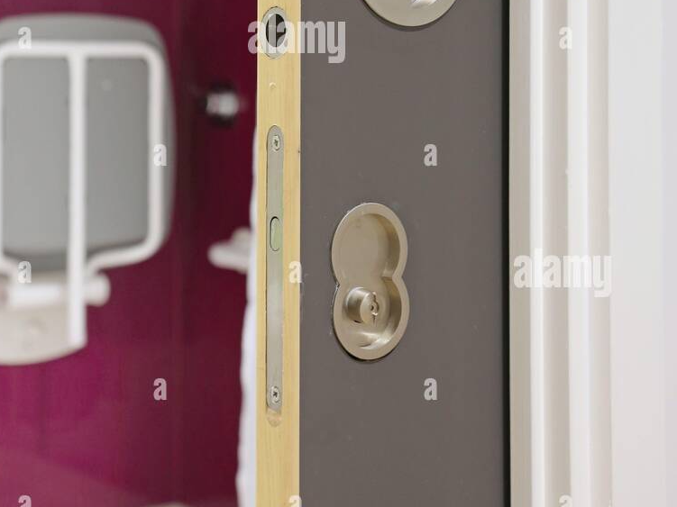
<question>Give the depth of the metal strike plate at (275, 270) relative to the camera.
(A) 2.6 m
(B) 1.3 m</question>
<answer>B</answer>
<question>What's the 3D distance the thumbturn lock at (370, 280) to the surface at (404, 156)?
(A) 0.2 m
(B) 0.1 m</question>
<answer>B</answer>
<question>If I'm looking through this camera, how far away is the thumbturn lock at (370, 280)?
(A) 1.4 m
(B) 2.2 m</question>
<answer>A</answer>
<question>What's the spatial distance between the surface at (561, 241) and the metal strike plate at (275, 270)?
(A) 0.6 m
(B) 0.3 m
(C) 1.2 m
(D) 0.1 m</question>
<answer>B</answer>
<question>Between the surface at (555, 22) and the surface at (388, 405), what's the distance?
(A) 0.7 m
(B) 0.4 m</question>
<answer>B</answer>
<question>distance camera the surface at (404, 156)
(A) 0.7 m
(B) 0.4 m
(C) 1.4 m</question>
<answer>C</answer>
